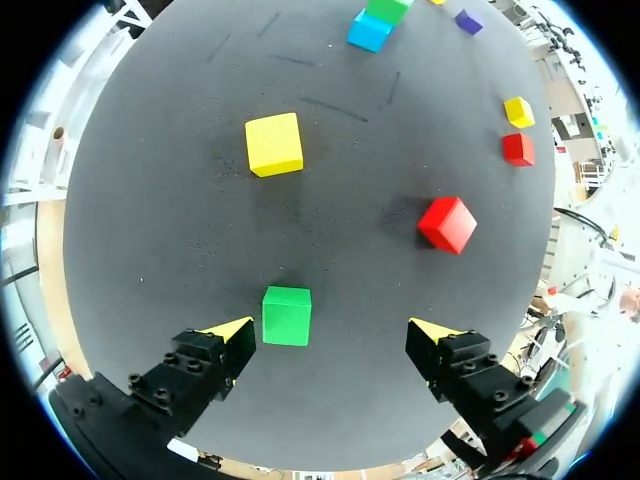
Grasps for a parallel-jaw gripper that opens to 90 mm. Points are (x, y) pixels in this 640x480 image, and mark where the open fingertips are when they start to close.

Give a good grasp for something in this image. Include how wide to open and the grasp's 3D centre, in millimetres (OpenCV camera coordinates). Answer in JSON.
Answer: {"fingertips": [[238, 158], [316, 144]], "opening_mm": 52, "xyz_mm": [-35, -61, 125]}

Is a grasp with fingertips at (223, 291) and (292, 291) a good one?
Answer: No

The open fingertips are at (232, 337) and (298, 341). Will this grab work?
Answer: No

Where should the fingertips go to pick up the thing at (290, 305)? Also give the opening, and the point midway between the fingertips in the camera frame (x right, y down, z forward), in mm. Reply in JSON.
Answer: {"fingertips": [[251, 306], [323, 311]], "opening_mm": 52, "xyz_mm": [-30, 46, 142]}

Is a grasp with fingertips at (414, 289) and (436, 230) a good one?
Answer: No

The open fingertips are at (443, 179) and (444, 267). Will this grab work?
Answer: Yes

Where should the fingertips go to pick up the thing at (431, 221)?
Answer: [[436, 182], [443, 264]]

